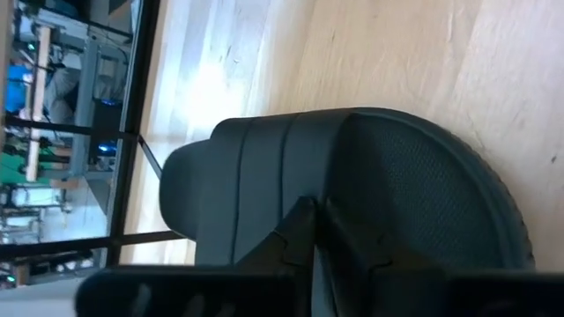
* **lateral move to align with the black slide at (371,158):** right: 22mm
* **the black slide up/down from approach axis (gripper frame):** up: 20mm
